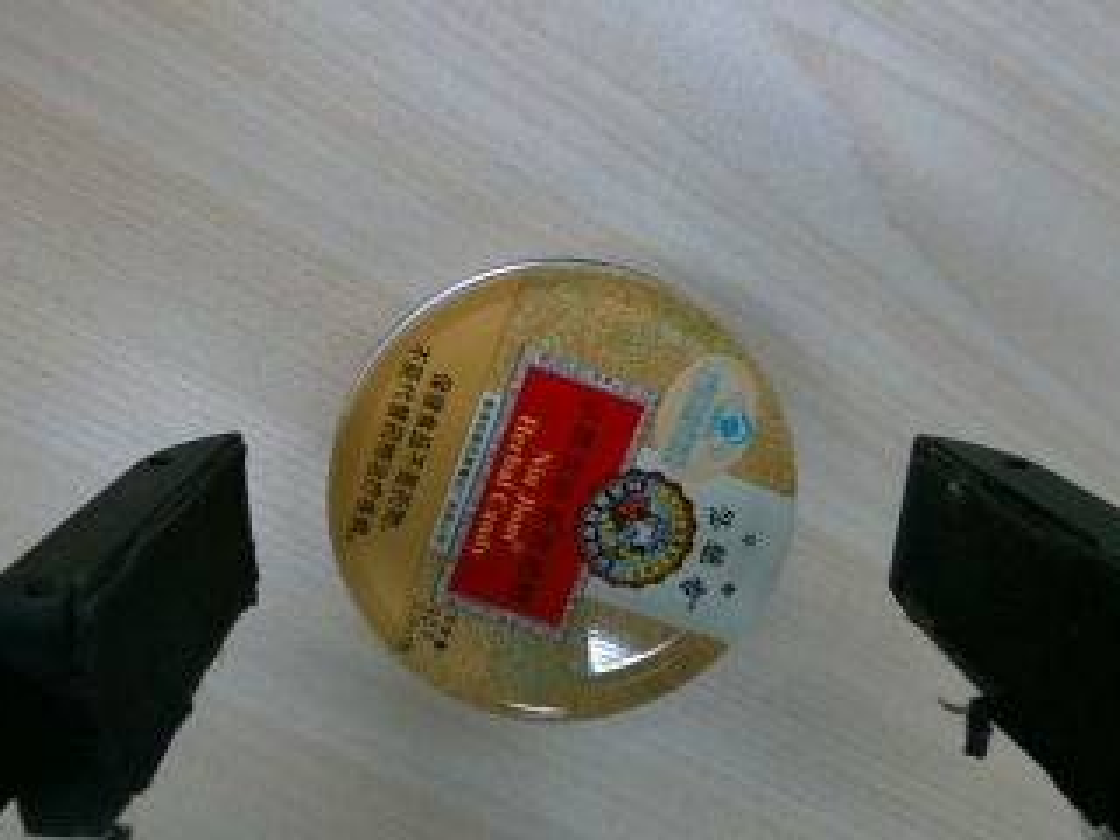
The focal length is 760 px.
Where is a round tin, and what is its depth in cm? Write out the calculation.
Pixel: (561, 477)
Edge pixels: (330, 490), (792, 490)
Apparent size = 792 − 330 = 462 px
Actual size ≈ 6.9 cm
Depth = focal length × actual size / apparent size = 760 × 6.9 / 462 = 11.4 cm
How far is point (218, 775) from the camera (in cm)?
14.2
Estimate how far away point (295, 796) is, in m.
0.14
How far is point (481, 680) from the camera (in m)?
0.12
